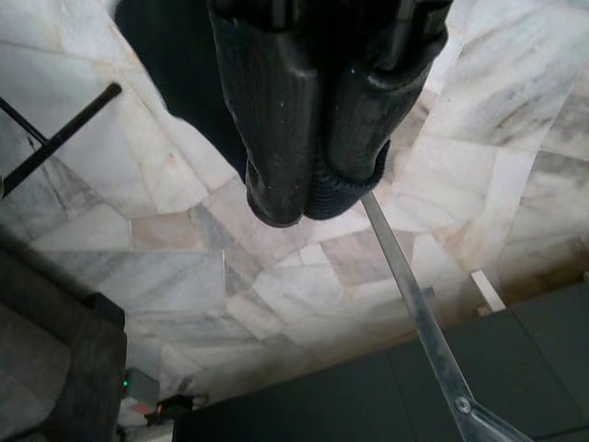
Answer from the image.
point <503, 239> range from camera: 46 inches.
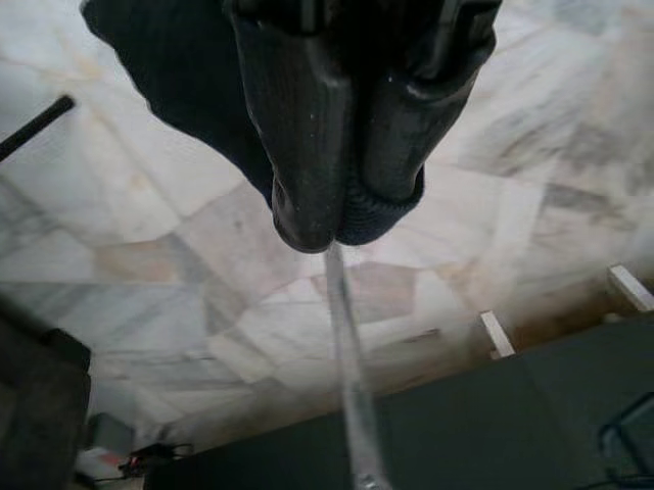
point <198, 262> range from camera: 40 inches.
